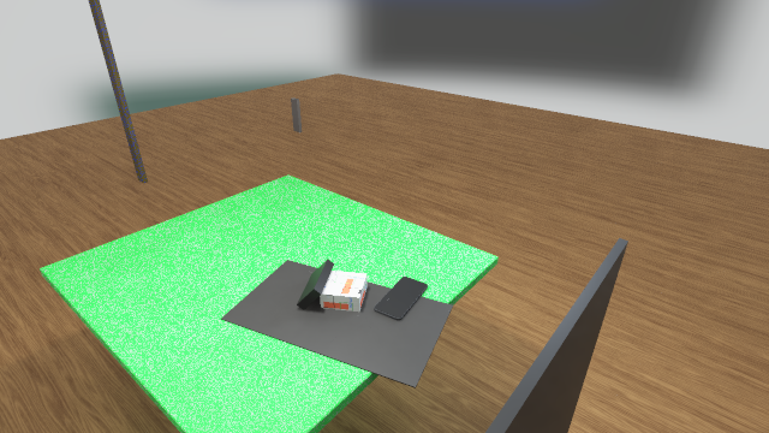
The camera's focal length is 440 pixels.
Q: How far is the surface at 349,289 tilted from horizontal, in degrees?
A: 0
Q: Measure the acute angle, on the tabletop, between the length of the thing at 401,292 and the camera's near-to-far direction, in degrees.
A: 30
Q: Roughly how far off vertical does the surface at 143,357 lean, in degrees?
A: 90
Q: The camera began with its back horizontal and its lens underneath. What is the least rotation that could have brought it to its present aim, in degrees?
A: 62
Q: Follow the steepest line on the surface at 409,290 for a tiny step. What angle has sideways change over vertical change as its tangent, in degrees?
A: 90
